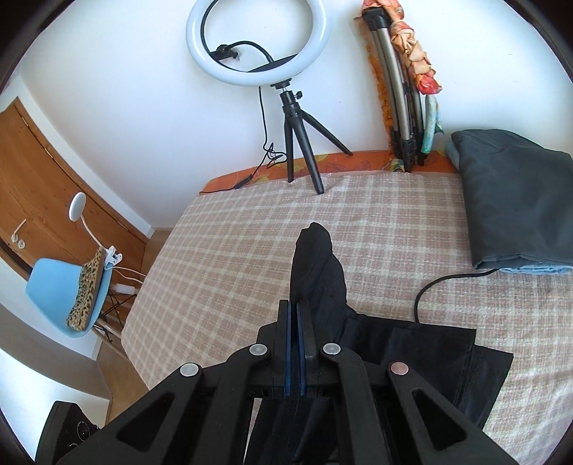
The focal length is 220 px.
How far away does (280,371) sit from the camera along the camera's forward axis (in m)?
0.070

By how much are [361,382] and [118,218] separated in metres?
1.915

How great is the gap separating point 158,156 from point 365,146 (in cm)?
76.8

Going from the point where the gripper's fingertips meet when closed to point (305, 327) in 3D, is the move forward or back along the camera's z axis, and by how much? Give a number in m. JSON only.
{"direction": "back", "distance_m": 0.037}

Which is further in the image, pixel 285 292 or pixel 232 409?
pixel 285 292

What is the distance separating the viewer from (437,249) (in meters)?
0.252

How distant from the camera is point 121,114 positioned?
53.3 centimetres

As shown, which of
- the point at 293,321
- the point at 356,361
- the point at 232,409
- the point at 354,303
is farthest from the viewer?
the point at 354,303

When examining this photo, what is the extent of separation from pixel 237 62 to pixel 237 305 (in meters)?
0.481

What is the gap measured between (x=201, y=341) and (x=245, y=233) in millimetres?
229

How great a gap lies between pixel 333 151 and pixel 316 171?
130 mm

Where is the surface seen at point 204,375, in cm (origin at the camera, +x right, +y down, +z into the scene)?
(-3.1, 4.6, 6.6)

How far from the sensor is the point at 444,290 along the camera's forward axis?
21.9 centimetres

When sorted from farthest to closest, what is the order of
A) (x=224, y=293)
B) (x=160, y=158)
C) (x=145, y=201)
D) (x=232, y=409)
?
(x=145, y=201)
(x=160, y=158)
(x=224, y=293)
(x=232, y=409)

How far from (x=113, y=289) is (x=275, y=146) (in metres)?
0.955

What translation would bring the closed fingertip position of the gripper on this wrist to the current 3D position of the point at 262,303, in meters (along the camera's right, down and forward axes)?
(-0.042, 0.050, 0.200)

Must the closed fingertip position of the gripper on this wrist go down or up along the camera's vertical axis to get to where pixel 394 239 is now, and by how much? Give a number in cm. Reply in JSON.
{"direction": "up", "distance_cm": 4.8}

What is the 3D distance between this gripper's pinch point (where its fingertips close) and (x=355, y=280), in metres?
0.179

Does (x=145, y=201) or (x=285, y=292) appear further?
(x=145, y=201)

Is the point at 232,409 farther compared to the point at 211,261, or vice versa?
the point at 211,261

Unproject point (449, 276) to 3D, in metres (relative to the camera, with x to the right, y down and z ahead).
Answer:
(0.202, 0.036, 0.221)

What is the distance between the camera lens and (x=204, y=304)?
15.06 inches

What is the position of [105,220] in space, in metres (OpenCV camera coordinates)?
(-1.393, -0.203, 1.234)

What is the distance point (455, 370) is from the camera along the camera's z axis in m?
0.148

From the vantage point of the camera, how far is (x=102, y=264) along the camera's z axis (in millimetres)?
666

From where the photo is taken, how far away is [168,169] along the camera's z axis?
77.6cm

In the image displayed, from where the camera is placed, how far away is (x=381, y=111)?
337mm
